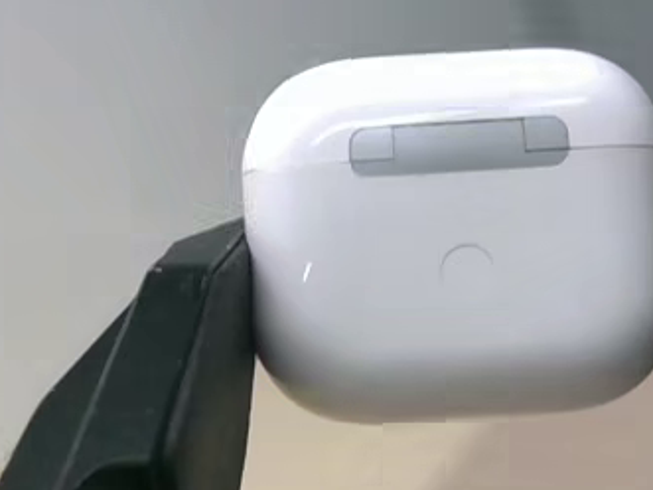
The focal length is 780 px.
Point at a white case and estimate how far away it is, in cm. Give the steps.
Pixel: (458, 230)
Endpoints: (445, 53), (470, 414)
Span in the image = sqrt((470 - 445)^2 + (414 - 53)^2) = 362 px
Physical span: about 4.2 cm
Depth = focal length * physical span / span in the image = 780 * 4.2 / 362 = 9.0 cm
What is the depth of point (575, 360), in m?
0.09
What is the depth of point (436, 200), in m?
0.09
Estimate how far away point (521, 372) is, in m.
0.09
